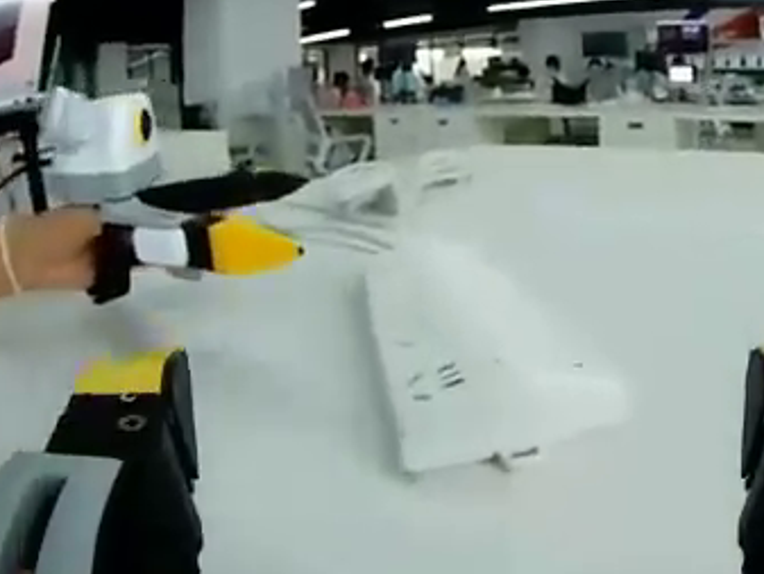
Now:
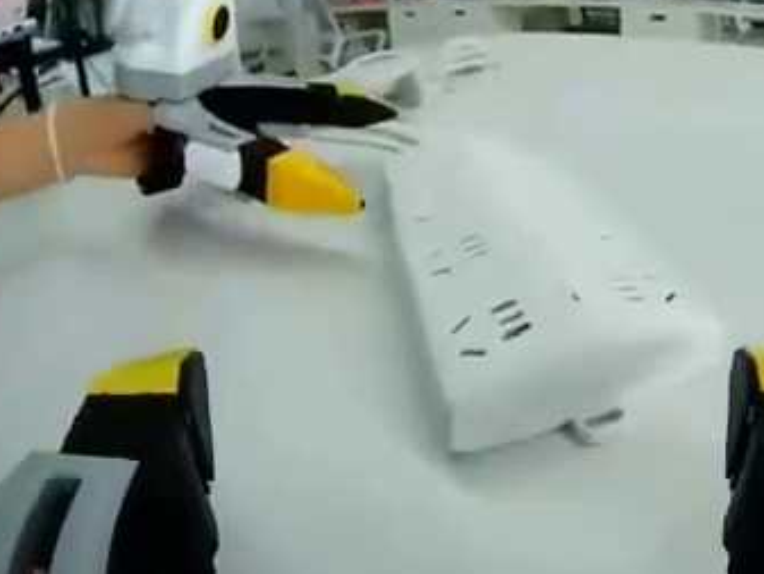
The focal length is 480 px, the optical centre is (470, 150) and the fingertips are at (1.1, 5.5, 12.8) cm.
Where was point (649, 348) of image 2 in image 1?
[560, 402]
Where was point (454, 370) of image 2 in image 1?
[408, 410]
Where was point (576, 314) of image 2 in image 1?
[501, 374]
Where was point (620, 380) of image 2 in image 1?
[536, 423]
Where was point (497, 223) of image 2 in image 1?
[450, 310]
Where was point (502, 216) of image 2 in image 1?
[454, 306]
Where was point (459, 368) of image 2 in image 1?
[411, 409]
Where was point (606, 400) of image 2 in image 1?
[527, 438]
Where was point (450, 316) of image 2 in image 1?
[407, 374]
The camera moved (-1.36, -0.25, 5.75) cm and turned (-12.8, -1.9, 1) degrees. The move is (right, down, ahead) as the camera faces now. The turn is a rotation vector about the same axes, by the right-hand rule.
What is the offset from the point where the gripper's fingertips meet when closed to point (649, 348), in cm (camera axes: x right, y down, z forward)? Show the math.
In image 1: (560, 402)
Lens distortion: too large to triangulate
Depth ≈ 14.1 cm
Right of the camera ≈ 5.9 cm
Down from the camera ≈ 6.6 cm
From the fingertips = (right, down, depth) - fingertips = (5.9, 6.6, 14.1) - (1.1, 5.5, 12.8) = (4.8, 1.1, 1.3) cm
Between the fingers? maybe
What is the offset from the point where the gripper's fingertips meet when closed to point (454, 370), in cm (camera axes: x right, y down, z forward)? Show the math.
In image 1: (408, 410)
Lens distortion: too large to triangulate
Depth ≈ 13.9 cm
Right of the camera ≈ -0.5 cm
Down from the camera ≈ 6.9 cm
From the fingertips = (right, down, depth) - fingertips = (-0.5, 6.9, 13.9) - (1.1, 5.5, 12.8) = (-1.6, 1.4, 1.1) cm
Between the fingers? maybe
